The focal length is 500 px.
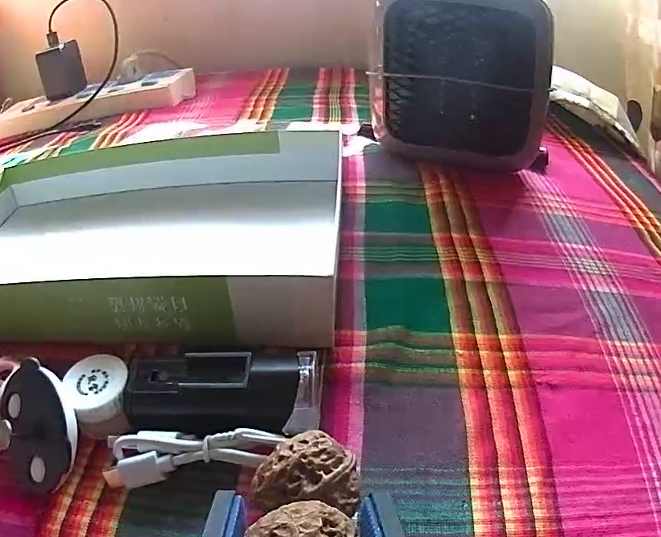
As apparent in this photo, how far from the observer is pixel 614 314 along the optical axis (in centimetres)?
21.2

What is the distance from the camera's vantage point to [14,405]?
0.147m

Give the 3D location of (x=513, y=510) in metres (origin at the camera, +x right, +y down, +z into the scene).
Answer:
(0.059, 0.073, 0.135)

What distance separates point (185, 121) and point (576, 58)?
472 mm

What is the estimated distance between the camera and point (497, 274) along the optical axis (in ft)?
0.765

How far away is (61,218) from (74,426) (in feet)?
0.658

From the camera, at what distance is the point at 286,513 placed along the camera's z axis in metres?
0.101

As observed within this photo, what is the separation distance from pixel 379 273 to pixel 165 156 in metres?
0.161

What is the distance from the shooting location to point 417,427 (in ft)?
0.533

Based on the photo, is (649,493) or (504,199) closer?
(649,493)

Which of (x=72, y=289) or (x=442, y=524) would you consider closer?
(x=442, y=524)

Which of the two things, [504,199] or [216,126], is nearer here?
[504,199]

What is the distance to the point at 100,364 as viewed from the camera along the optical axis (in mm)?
164

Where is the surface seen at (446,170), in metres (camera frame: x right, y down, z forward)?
(0.078, -0.068, 0.325)

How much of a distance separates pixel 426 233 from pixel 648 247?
0.481 ft

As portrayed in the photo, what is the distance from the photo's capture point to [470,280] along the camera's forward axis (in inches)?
8.99

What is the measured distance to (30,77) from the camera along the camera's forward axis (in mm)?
603
